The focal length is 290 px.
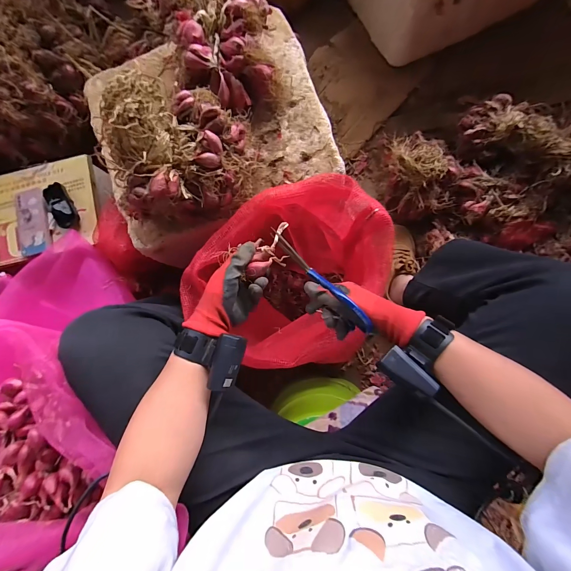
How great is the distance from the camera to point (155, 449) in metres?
0.310

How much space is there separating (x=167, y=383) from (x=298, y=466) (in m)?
0.183

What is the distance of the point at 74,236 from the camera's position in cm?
70.9

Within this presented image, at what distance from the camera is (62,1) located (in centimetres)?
82.5

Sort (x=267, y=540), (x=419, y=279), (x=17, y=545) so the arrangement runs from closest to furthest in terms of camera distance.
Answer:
(x=267, y=540)
(x=17, y=545)
(x=419, y=279)

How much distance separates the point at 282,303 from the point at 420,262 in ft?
1.319

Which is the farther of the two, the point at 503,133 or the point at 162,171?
the point at 503,133

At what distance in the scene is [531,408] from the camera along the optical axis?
0.940 feet

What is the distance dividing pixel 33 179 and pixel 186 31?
0.575 meters

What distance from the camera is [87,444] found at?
434mm

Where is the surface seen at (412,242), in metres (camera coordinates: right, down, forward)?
(0.352, -0.121, 0.798)

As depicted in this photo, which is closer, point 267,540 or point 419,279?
point 267,540

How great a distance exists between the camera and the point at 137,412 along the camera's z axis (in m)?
0.339

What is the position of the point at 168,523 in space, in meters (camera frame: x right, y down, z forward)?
(-0.108, 0.220, 0.265)

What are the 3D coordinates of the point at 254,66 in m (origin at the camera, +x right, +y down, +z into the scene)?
(-0.055, -0.389, 0.510)

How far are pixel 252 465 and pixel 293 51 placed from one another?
739 millimetres

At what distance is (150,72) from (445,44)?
32.54 inches

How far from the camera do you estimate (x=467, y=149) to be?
0.773m

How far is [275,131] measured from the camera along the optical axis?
22.15 inches

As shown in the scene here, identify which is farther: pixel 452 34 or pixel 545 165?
pixel 452 34

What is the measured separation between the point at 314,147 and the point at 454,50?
69.4 centimetres

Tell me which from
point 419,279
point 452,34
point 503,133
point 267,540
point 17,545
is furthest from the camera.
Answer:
point 452,34

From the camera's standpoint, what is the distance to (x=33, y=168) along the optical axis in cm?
75.1
